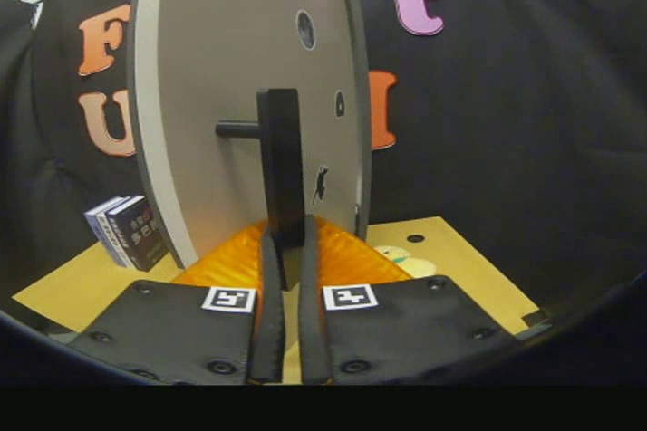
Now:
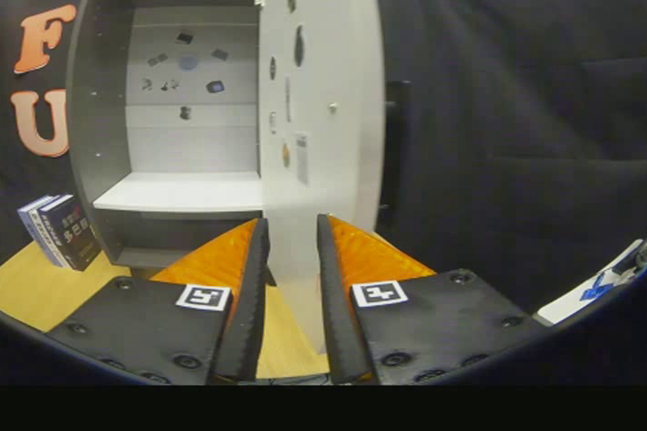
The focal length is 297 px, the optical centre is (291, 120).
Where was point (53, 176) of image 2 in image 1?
[130, 175]
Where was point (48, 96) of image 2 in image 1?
[116, 96]
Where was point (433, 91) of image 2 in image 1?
[520, 79]
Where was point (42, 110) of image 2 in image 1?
[111, 111]
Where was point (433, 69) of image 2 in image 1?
[518, 54]
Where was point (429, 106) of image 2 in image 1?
[516, 95]
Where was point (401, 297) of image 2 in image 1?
on the gripper
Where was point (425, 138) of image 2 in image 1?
[513, 131]
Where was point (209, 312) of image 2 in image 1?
on the gripper
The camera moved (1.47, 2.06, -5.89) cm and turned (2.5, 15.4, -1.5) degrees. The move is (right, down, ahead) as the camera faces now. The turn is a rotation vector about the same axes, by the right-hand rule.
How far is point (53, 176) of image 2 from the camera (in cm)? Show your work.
In image 1: (130, 175)
Lens distortion: too large to triangulate
Depth ≈ 79.8 cm
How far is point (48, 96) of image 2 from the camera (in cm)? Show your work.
In image 1: (116, 96)
Lens distortion: too large to triangulate
Depth ≈ 78.6 cm
